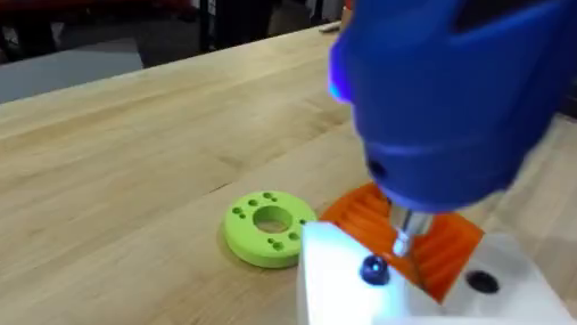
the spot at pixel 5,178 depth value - 38.1 centimeters.
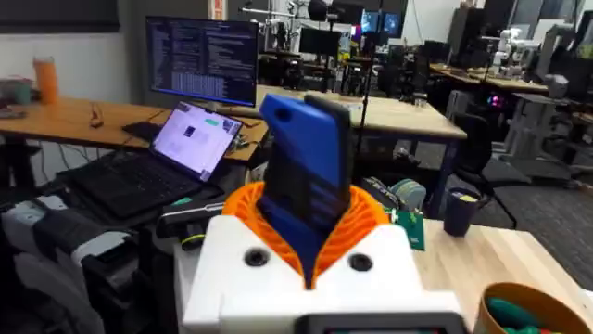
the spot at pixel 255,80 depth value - 153.4 centimeters.
